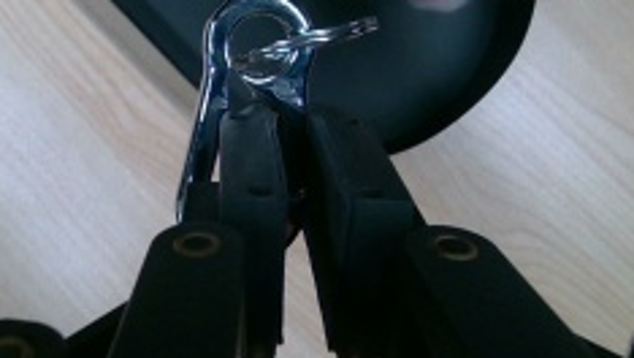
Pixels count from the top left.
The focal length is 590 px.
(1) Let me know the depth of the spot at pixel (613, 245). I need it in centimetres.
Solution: That's 29.7 cm.
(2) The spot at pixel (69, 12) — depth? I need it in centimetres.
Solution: It's 24.2 cm away.
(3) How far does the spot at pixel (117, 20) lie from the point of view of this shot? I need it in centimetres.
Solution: 24.6 cm.
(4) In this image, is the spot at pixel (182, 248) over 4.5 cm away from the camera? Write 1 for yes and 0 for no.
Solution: 1
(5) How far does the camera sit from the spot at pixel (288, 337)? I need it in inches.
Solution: The spot at pixel (288, 337) sits about 10.9 in away.
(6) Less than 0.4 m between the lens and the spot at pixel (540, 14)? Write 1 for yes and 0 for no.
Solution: 1
